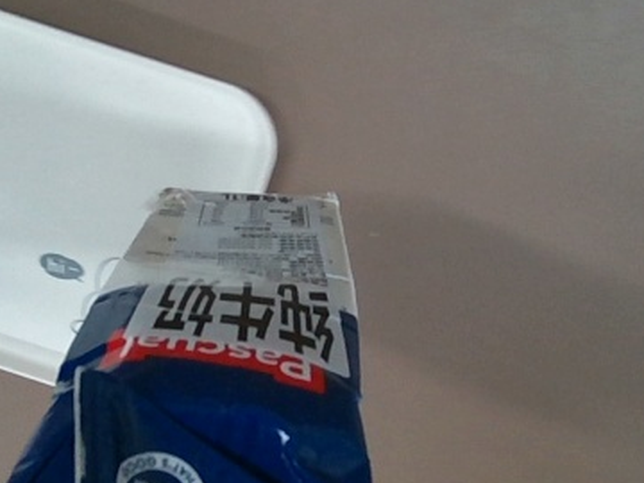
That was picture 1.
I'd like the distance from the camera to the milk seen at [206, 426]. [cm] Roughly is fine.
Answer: 13
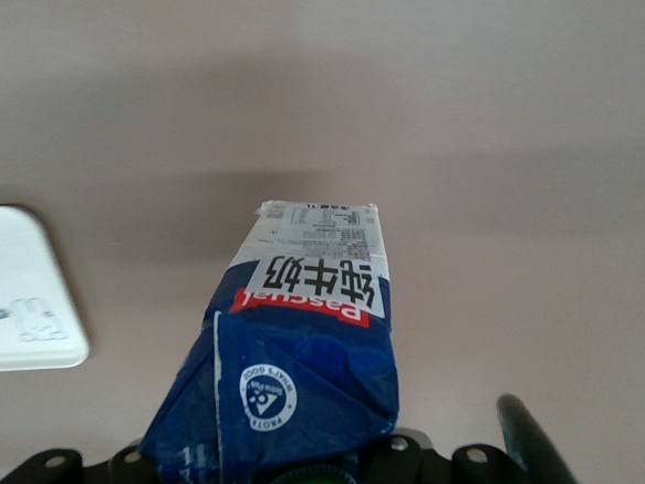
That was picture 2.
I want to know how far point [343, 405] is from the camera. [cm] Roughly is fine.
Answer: 12
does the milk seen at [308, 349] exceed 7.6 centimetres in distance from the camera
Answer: yes
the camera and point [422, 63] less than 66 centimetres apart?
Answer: yes
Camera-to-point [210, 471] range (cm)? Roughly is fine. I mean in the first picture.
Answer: 12
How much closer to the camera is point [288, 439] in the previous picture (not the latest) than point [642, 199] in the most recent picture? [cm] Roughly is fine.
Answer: 31
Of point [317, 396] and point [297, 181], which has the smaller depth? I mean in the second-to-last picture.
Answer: point [317, 396]
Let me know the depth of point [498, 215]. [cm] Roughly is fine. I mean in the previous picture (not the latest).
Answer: 39
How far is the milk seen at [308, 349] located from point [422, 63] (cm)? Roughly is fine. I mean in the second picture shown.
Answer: 34
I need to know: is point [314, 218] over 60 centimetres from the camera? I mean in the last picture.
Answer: no
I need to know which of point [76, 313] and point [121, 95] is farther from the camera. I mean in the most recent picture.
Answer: point [76, 313]
